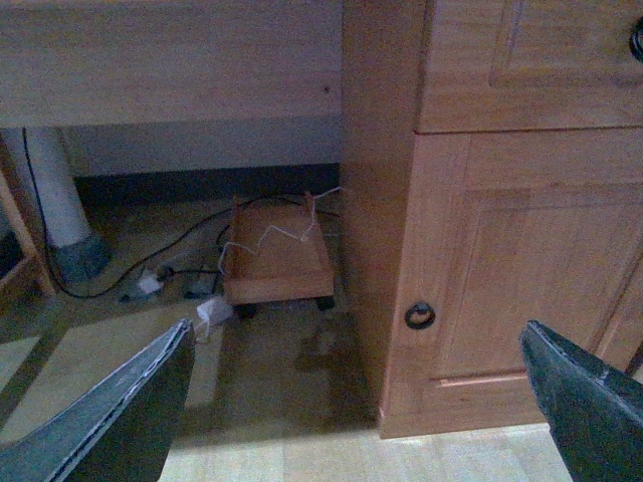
Q1. How far is the white pipe seen at [60, 201] located from the cabinet door seen at [502, 291]? Roughly is fine. Reply in plain English.
A1. Somewhere around 103 centimeters.

Q2. Give me the direct distance from the point at [482, 360] to the point at [161, 415]. Roughly is fine. Reply in plain English.
A2. 57 centimeters

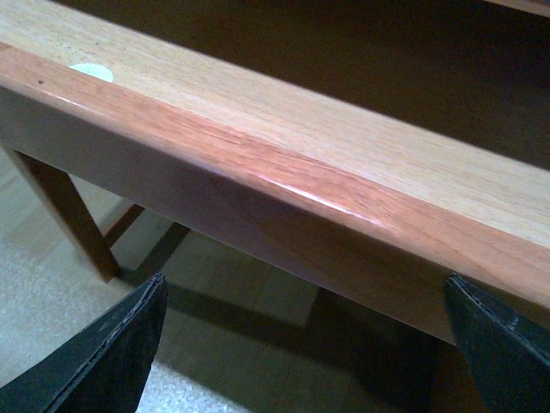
Q3. How far is the point at [319, 97] located from the point at [59, 109]? Roughly is fine. Reply in plain English.
A3. Somewhere around 11 centimeters.

Q4. Give me the direct distance from the point at [110, 94] to the point at [521, 246]. Roughly is fine. Reply in plain English.
A4. 15 centimeters

